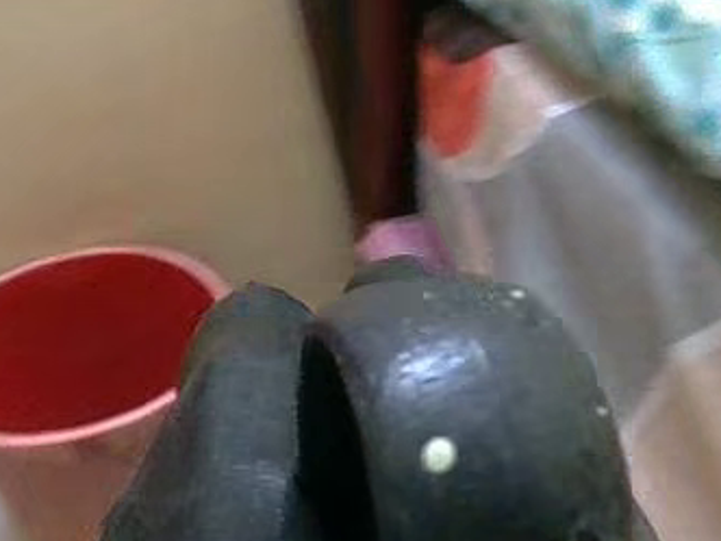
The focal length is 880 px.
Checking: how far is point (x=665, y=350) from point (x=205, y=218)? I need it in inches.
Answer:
Roughly 21.9 in.
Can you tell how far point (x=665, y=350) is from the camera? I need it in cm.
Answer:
It's about 48.3 cm away.
